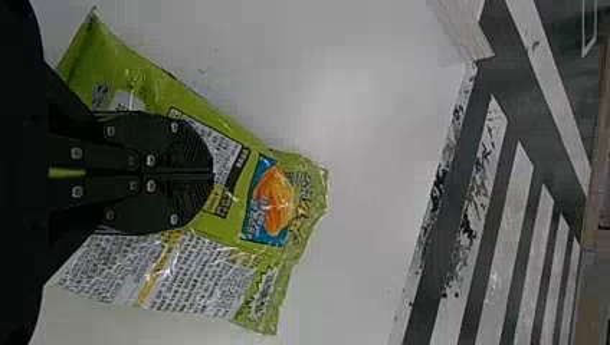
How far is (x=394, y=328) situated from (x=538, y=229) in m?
2.66

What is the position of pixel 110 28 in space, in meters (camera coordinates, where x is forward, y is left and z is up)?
(0.218, 0.141, 0.101)

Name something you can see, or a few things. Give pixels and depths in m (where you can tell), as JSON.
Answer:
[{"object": "green snack bag", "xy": [269, 252]}, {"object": "dark floor", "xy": [428, 308], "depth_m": 1.968}, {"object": "white table", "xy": [360, 144], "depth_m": 0.390}]

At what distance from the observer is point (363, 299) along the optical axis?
404 millimetres

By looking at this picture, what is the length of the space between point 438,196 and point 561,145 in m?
3.10

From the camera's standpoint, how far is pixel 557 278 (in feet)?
13.15

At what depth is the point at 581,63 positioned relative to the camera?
4511 mm

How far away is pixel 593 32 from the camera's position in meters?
4.94

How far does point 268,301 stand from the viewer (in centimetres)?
27.4

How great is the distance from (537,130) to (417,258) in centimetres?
245.4

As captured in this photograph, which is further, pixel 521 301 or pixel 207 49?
pixel 521 301

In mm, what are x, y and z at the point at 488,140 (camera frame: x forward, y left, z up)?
(2484, -1427, 248)

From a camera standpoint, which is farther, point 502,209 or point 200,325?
point 502,209

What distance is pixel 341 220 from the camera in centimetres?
37.3

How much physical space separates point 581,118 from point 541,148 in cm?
206.6

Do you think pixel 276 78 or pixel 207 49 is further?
pixel 276 78

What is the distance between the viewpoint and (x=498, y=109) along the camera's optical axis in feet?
8.51

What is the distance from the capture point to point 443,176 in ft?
6.71
